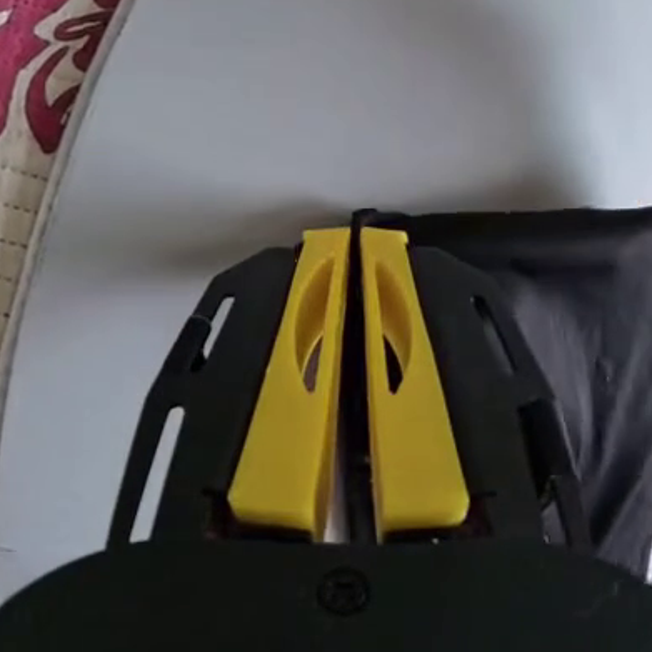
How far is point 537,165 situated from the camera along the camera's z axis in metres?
0.247

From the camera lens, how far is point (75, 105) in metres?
0.157

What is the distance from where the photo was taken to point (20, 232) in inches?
6.28

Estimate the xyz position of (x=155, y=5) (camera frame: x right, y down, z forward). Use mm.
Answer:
(-72, -124, 151)

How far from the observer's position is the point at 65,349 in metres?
0.161

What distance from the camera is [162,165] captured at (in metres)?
0.166

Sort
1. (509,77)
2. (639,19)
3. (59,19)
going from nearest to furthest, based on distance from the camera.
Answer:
(59,19) < (509,77) < (639,19)

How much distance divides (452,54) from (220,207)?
0.490ft

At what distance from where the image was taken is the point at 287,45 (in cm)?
17.7

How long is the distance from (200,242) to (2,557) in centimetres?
15.8

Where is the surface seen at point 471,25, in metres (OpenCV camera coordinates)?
(0.081, -0.164, 0.215)

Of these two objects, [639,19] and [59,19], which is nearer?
[59,19]

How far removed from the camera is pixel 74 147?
5.93 inches

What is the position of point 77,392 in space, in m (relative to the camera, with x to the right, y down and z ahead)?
(-0.093, 0.028, 0.165)

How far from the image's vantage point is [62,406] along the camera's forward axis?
16.3 cm

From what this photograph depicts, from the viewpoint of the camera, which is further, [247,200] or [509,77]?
[509,77]

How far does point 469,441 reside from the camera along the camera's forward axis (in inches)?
2.90

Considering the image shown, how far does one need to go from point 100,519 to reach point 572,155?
323 mm

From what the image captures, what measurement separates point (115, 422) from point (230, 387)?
0.114 m

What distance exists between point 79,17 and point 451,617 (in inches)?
8.83

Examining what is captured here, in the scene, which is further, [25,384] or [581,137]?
[581,137]

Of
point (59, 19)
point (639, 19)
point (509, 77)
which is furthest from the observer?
point (639, 19)

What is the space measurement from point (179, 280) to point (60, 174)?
0.061m
